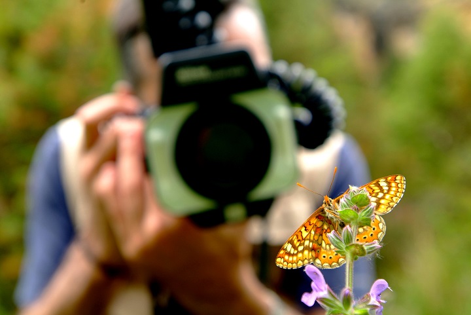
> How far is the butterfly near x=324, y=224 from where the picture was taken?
265 mm
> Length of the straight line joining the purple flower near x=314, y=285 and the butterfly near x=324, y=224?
19 mm
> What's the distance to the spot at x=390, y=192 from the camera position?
260 mm
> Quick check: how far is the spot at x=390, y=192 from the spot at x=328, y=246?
24 mm
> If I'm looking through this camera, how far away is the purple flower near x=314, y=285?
267 mm
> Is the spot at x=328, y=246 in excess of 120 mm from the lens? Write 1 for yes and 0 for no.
1
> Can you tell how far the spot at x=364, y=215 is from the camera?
259 mm
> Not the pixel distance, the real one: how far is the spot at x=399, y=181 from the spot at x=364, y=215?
14 mm
